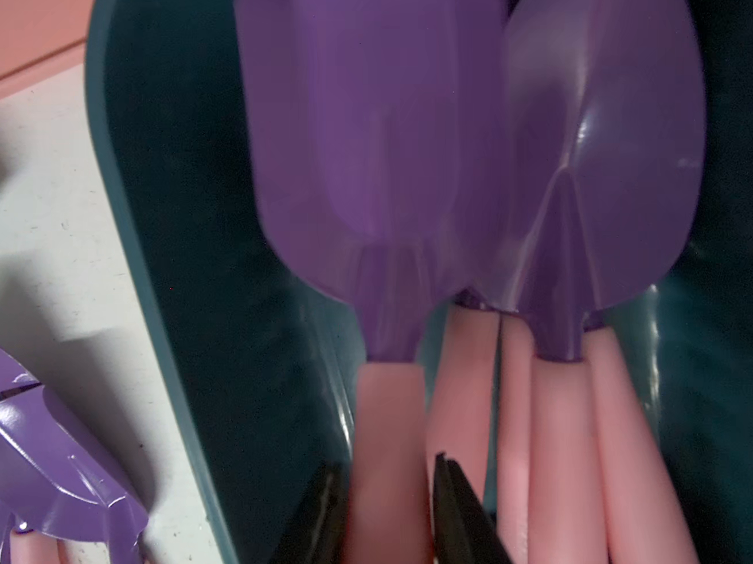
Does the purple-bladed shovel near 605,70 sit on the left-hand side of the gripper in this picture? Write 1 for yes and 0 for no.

0

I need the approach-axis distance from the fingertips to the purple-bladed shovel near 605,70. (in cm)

4.7 cm

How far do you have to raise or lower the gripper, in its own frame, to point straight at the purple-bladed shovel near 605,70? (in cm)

8.4 cm up

